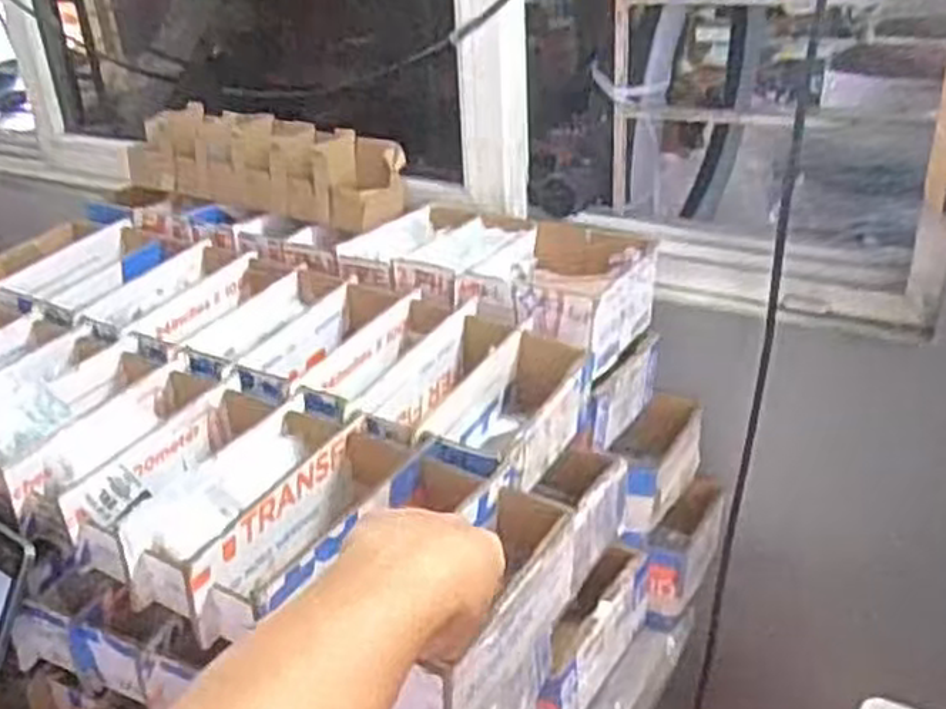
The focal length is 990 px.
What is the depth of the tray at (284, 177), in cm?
106.2
